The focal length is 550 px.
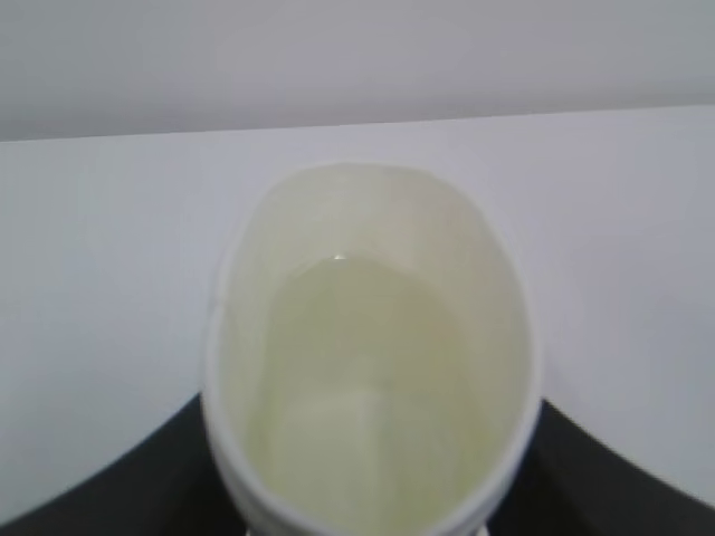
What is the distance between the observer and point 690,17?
1.181 ft

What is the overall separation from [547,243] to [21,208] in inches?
8.79

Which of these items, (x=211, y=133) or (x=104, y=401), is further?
(x=211, y=133)

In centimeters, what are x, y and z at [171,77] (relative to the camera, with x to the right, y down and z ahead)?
(-10.7, -9.9, 31.8)

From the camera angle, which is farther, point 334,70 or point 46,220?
point 334,70

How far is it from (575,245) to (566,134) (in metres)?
0.113

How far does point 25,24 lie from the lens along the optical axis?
28.5 centimetres

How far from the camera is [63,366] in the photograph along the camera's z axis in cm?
16.9

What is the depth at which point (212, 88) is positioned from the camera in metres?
0.326

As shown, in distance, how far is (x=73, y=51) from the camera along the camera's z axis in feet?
0.978

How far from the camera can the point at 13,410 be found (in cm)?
15.5

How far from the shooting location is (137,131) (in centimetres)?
33.3

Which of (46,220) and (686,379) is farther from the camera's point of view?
(46,220)

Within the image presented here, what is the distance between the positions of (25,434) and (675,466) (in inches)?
6.98

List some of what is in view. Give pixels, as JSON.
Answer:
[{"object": "paper cup", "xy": [368, 359]}]

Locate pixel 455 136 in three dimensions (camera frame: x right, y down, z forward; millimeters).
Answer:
(55, -64, 313)

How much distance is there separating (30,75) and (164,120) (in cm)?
7.1

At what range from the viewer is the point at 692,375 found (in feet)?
0.588
